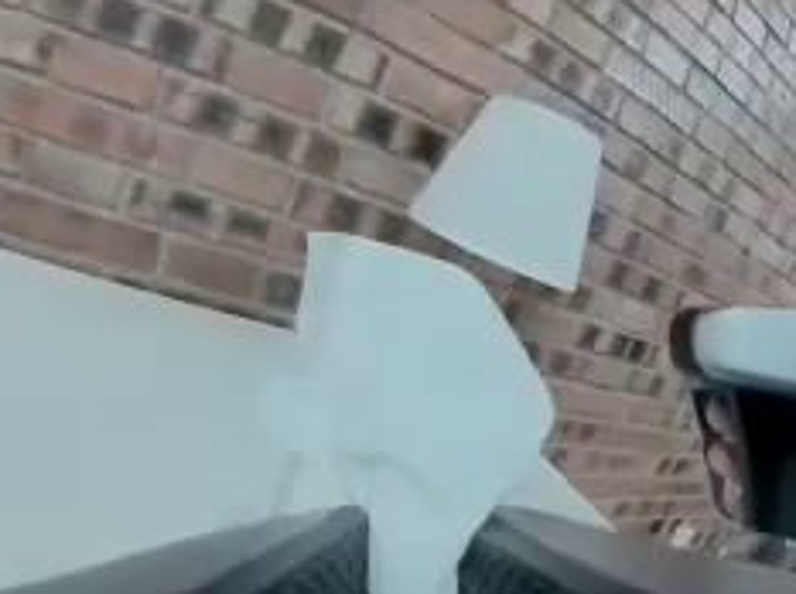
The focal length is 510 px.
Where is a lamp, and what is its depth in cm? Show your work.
Position in the image: (507, 192)
Opposite edges: (489, 258), (551, 110)
Size in the image = √((551 − 489)² + (258 − 110)²) = 160 px
Physical size ≈ 16.1 cm
Depth = focal length × physical size ÷ size in the image = 510 × 16.1 ÷ 160 = 51.3 cm
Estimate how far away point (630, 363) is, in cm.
86.3
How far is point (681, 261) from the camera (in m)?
0.839
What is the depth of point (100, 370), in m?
0.422
